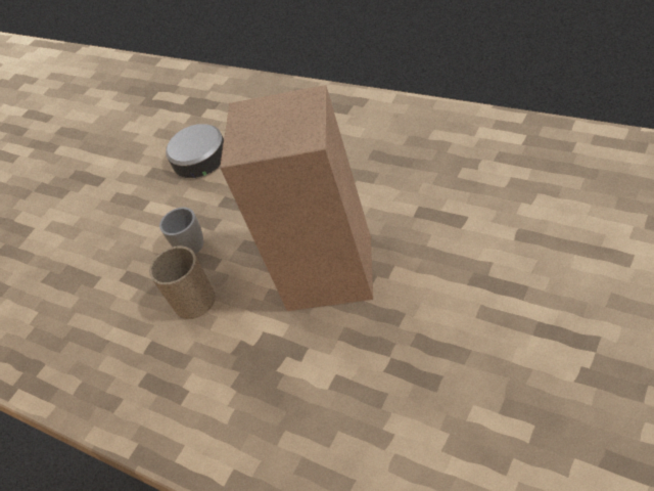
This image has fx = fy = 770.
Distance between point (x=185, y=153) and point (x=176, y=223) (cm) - 12.9 cm
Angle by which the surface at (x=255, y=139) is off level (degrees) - 0 deg
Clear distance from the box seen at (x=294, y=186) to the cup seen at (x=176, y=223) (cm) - 11.7 cm
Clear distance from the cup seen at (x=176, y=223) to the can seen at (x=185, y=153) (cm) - 10.2 cm
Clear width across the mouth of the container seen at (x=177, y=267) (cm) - 5.2 cm
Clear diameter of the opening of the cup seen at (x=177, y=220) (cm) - 4.2 cm
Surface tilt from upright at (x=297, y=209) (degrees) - 0 deg
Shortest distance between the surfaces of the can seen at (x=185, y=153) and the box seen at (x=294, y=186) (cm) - 20.3 cm
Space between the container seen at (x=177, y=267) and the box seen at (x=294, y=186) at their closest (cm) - 9.2 cm
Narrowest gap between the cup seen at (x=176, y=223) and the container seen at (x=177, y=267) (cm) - 4.3 cm
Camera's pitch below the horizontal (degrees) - 47 deg
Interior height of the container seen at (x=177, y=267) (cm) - 7.0 cm
